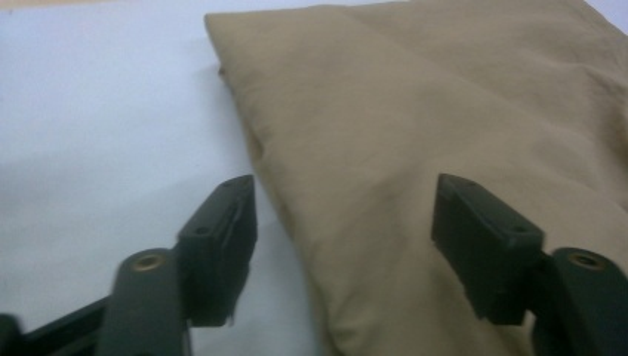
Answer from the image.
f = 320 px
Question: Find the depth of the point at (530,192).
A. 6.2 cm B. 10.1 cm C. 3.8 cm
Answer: B

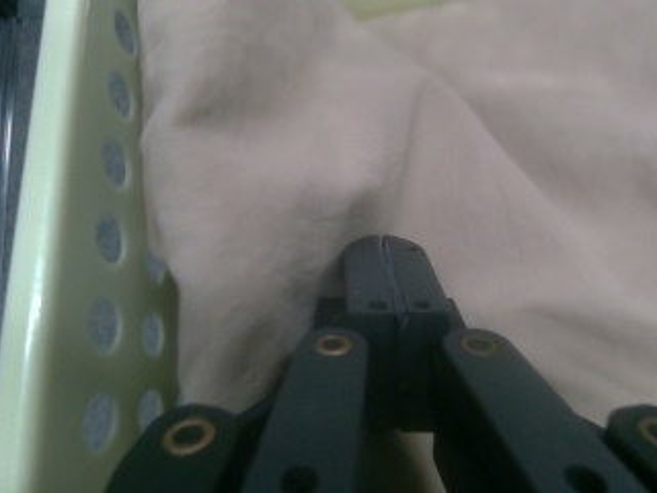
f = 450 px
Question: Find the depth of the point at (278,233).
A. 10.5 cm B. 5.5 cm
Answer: A

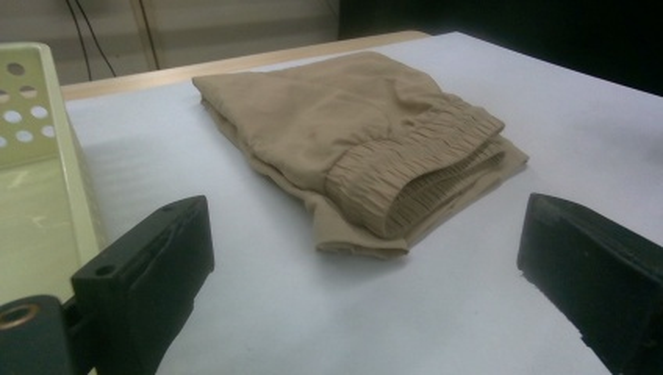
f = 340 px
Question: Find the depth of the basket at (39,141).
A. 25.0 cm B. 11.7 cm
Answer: A

